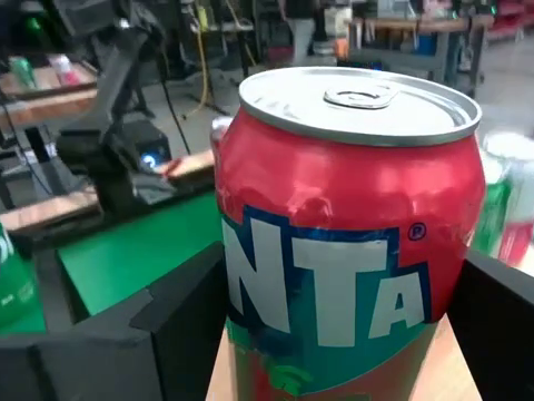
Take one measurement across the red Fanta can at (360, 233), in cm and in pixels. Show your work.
Real span ~ 5.4 cm
Endpoints: (223, 233), (471, 233)
Span in the image = 471 - 223 = 248 px
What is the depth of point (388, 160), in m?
0.06
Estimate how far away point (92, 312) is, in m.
0.40
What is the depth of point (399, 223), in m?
0.07
